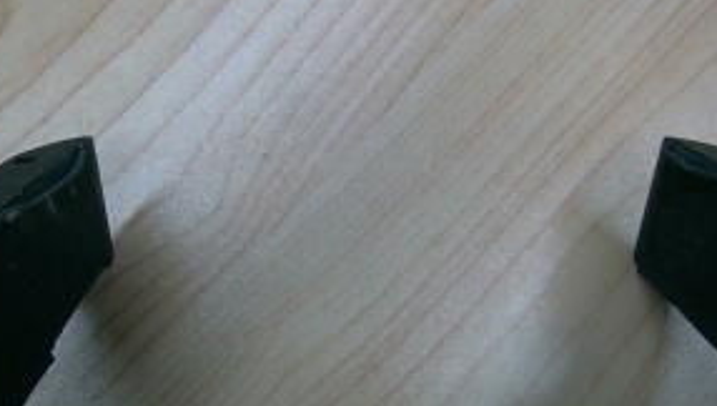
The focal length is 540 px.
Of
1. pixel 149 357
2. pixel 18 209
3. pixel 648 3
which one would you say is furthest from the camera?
pixel 648 3

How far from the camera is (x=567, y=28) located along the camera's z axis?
0.114m

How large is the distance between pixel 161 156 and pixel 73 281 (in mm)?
33

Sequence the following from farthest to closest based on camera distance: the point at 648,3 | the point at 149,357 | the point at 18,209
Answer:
the point at 648,3 > the point at 149,357 > the point at 18,209

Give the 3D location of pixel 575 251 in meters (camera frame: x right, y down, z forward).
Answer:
(0.038, 0.008, 0.098)

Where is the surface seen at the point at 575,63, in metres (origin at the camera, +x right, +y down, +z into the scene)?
(0.044, -0.028, 0.111)

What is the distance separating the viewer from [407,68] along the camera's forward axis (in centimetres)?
10.9

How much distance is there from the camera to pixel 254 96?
10.5cm

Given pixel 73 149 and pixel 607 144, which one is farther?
pixel 607 144

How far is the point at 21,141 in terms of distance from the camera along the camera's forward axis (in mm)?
100

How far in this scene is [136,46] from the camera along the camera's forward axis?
0.352 feet

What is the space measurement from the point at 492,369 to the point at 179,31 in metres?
0.088

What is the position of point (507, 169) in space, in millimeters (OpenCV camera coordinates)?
(28, -6, 103)

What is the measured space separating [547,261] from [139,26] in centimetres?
9.3

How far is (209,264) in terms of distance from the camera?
9.4 cm

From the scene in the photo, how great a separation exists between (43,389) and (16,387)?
0.028m

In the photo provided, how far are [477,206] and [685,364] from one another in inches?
1.65

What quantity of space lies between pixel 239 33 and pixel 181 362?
0.212 ft

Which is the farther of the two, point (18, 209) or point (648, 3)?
point (648, 3)

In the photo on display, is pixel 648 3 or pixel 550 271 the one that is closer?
pixel 550 271

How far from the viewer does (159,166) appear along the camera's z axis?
0.099m

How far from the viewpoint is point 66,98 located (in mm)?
103

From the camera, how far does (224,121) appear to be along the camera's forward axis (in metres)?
0.103
